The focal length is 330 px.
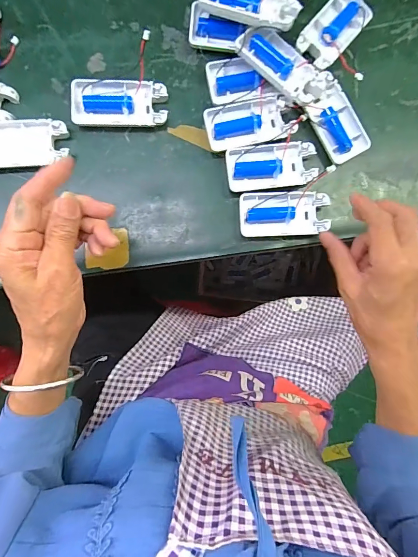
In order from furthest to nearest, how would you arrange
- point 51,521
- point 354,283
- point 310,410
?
1. point 310,410
2. point 354,283
3. point 51,521

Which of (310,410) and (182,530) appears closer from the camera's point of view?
(182,530)

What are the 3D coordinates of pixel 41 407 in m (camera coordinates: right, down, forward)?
(-0.140, 0.107, 0.275)

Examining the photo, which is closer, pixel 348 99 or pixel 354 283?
pixel 354 283

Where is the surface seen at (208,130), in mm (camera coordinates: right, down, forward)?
(-1, -153, 342)

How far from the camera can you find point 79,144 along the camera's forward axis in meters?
0.34

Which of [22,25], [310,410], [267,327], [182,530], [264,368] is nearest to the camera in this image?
[182,530]

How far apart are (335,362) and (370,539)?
14.26 inches

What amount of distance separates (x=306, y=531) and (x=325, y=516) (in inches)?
0.87

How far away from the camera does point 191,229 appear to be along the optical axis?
1.154 feet

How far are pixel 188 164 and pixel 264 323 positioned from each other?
1.137 ft

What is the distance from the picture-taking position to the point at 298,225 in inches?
13.93

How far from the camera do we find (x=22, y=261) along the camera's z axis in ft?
0.76

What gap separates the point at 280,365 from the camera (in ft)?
1.79

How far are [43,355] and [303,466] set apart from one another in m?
0.23

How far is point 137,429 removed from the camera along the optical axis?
1.146 ft

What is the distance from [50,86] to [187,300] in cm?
65.3

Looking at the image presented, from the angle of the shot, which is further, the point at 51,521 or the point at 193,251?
the point at 193,251

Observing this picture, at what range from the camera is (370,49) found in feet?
1.21

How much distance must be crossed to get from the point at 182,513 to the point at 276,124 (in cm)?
36.0

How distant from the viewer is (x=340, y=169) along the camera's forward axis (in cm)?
36.6

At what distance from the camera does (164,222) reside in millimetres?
350

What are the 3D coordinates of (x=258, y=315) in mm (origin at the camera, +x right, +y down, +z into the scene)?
(91, 68, 603)
